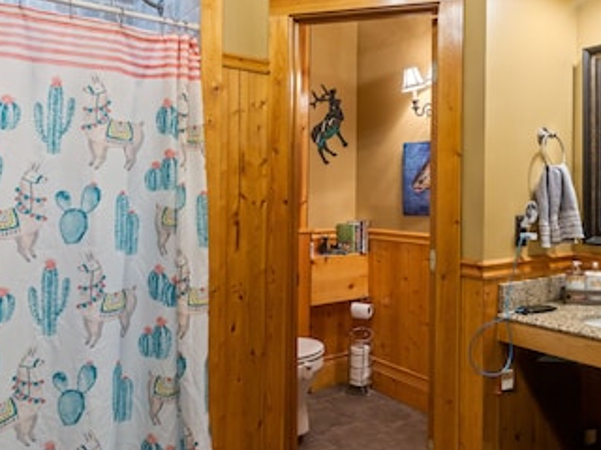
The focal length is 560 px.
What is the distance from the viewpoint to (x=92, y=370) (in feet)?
6.71

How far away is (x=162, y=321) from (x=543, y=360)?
1.55 m

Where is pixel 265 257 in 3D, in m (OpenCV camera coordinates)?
(-0.14, 0.13, 2.41)

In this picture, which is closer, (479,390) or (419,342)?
(479,390)

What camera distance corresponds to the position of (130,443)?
218 centimetres

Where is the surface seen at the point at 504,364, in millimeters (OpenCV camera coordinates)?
(810, 547, 2182)

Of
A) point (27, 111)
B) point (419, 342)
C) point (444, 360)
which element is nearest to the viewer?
point (27, 111)

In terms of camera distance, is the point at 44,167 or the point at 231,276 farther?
the point at 231,276

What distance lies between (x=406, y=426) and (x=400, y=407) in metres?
0.27

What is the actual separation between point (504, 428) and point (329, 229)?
195 cm

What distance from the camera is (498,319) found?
213 centimetres

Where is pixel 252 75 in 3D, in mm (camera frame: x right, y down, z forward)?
(-194, -633, 2325)

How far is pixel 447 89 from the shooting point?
2.12 m

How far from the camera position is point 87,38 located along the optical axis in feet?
6.42

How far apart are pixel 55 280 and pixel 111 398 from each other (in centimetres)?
47

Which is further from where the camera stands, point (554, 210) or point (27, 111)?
point (554, 210)

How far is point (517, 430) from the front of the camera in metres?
2.24

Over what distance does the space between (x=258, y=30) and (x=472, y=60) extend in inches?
35.7

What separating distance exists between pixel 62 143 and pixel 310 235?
1.94 meters

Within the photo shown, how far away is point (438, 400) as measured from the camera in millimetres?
2253

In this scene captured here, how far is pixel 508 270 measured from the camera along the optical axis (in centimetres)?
217

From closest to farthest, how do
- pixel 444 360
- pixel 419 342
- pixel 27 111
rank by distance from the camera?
pixel 27 111
pixel 444 360
pixel 419 342

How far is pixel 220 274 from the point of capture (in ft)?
7.59
